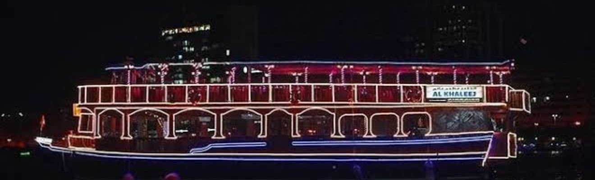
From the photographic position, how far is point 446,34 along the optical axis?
201 feet

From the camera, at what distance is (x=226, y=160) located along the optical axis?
2719 centimetres

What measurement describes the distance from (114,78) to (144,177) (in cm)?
361

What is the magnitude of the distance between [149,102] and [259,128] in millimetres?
3642

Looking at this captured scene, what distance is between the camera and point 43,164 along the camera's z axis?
50.1m

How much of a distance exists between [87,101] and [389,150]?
32.6 feet

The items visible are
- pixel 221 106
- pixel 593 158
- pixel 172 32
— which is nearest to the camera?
pixel 221 106

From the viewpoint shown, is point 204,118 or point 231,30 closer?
point 204,118

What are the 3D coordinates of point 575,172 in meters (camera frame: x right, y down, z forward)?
(12.94, 3.83, 39.72)

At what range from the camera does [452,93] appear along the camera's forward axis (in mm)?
27594

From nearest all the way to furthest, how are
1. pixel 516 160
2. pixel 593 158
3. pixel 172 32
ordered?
1. pixel 516 160
2. pixel 593 158
3. pixel 172 32

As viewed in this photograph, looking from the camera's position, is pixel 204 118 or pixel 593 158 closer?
pixel 204 118

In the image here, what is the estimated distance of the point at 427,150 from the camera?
89.9 ft

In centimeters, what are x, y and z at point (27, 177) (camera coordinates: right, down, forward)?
(-1118, 363, 3534)

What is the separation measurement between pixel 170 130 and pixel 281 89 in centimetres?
385

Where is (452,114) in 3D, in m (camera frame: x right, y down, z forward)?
(5.16, 0.82, 28.45)

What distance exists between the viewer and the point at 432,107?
1094 inches

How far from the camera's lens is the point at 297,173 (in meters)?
27.4

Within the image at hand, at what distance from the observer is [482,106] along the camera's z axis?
28.0 meters

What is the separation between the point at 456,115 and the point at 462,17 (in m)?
35.9

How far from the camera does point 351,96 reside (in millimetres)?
27453

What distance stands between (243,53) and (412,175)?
42.4 ft
